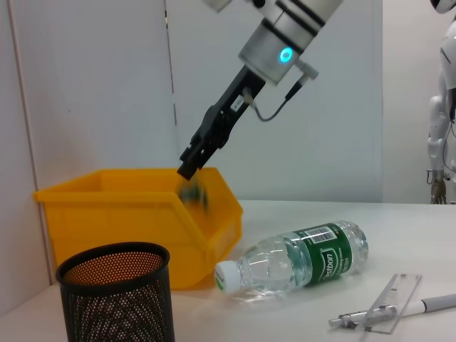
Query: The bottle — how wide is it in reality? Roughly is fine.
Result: About 0.06 m.
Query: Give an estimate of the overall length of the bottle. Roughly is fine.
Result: About 0.18 m.
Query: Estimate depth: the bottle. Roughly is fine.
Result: About 0.46 m.
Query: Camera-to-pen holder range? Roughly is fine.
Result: About 0.30 m.
